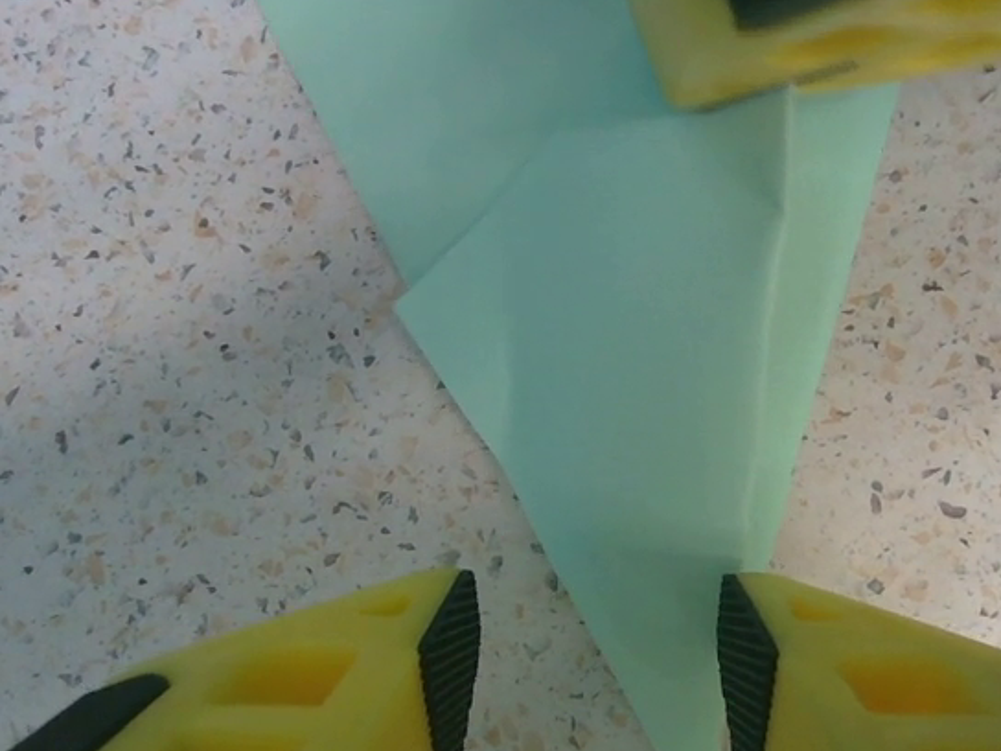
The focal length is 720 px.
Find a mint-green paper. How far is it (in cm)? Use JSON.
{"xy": [622, 265], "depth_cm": 12.4}
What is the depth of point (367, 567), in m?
0.12
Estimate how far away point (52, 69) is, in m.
0.14
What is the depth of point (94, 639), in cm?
12.5
